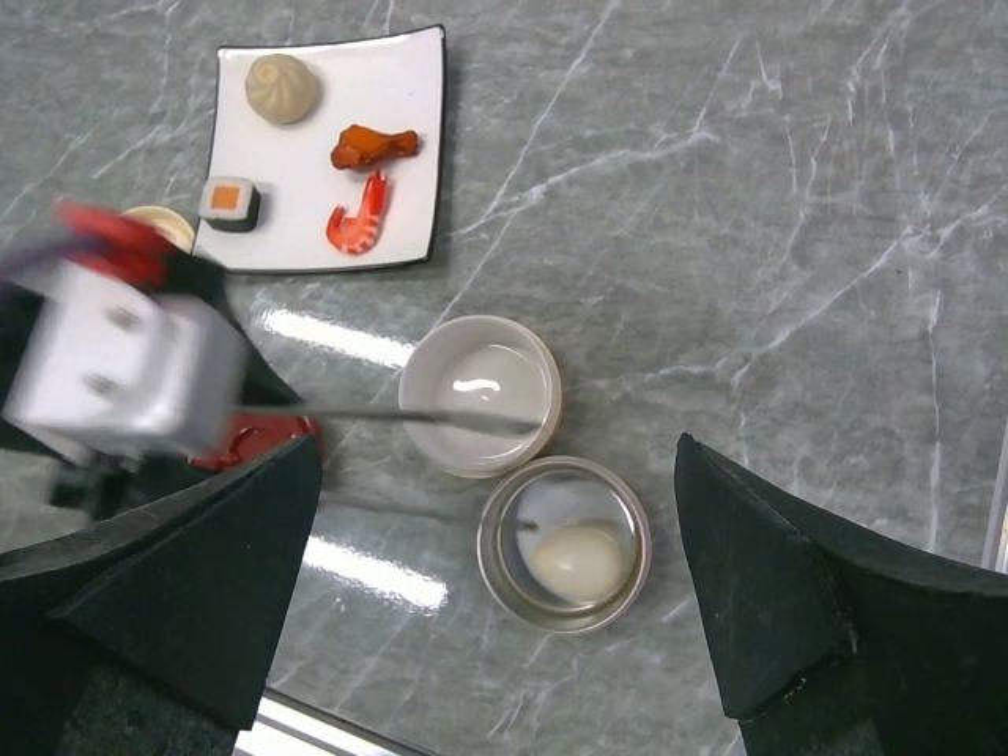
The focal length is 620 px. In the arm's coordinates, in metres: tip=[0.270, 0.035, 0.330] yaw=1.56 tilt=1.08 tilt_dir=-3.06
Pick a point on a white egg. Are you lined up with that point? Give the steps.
White egg: pixel (578, 563)
Where the gripper would land if lowered vertically: (586, 481)
Offset right in the image: about -0.003 m
Offset up in the image: about -0.054 m
Image right, in the arm's axes = (cos(yaw), sin(yaw)) = (cos(1.56), sin(1.56)) = (0.011, 1.000)
Image up, in the arm's axes = (-sin(yaw), cos(yaw)) = (-1.000, 0.011)
Move = offset right * image right + offset up * image up = -0.003 * (0.011, 1.000) + (-0.054) * (-1.000, 0.011) = (0.054, -0.004) m
Target = tip + move = (0.270, 0.035) + (0.054, -0.004) = (0.324, 0.031) m
Length of the move = sqrt(0.054^2 + (-0.004)^2) = 0.054 m
Lined up (within 0.02 m)? 0.054 >= 0.02, so no
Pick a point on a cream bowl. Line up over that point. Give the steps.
Cream bowl: pixel (481, 363)
Where the gripper would land if lowered vertically: (586, 481)
Offset right in the image: about -0.078 m
Offset up in the image: about 0.088 m
Image right, in the arm's axes = (cos(yaw), sin(yaw)) = (cos(1.56), sin(1.56)) = (0.011, 1.000)
Image up, in the arm's axes = (-sin(yaw), cos(yaw)) = (-1.000, 0.011)
Move = offset right * image right + offset up * image up = -0.078 * (0.011, 1.000) + 0.088 * (-1.000, 0.011) = (-0.089, -0.077) m
Target = tip + move = (0.270, 0.035) + (-0.089, -0.077) = (0.181, -0.042) m
Length of the move = sqrt((-0.089)^2 + (-0.077)^2) = 0.118 m
Lined up before moving (within 0.02 m)? 0.118 >= 0.02, so no
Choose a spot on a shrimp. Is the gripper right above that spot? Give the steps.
Shrimp: pixel (352, 235)
Where the gripper would land if lowered vertically: (586, 481)
Offset right in the image: about -0.187 m
Offset up in the image: about 0.197 m
Image right, in the arm's axes = (cos(yaw), sin(yaw)) = (cos(1.56), sin(1.56)) = (0.011, 1.000)
Image up, in the arm's axes = (-sin(yaw), cos(yaw)) = (-1.000, 0.011)
Move = offset right * image right + offset up * image up = -0.187 * (0.011, 1.000) + 0.197 * (-1.000, 0.011) = (-0.199, -0.185) m
Target = tip + move = (0.270, 0.035) + (-0.199, -0.185) = (0.071, -0.150) m
Length of the move = sqrt((-0.199)^2 + (-0.185)^2) = 0.272 m
Lined up (within 0.02 m)? 0.272 >= 0.02, so no
